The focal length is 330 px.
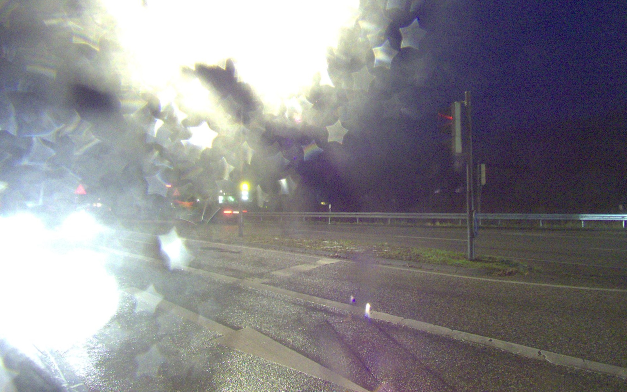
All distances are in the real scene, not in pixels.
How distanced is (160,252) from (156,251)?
1.67 ft

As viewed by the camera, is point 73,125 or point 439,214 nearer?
point 439,214

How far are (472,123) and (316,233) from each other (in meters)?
8.91

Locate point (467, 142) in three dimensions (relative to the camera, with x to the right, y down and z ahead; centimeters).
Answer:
(347, -110, 712)

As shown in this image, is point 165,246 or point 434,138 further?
point 165,246

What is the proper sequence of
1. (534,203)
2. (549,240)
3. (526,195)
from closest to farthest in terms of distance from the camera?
(549,240)
(534,203)
(526,195)

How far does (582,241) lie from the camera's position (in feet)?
34.4

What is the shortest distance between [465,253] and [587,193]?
21813 mm

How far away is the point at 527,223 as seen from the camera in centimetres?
2022

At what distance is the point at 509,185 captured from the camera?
24412 millimetres

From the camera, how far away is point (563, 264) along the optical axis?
6.84 metres

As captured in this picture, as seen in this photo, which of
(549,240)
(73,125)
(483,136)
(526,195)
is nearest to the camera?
(483,136)

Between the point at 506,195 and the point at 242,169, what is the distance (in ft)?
62.3

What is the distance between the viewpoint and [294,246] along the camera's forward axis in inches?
373

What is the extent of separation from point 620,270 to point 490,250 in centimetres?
295

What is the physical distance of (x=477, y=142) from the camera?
7007 mm

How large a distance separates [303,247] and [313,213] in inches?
700

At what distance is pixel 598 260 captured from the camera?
7.14 metres

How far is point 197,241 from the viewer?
39.1ft

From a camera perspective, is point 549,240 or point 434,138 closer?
point 434,138

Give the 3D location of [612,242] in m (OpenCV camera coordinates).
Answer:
(9.42, 1.43, 10.11)

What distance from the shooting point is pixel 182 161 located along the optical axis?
32354 mm

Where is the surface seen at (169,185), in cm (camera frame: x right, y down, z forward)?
(-1362, -87, 3200)
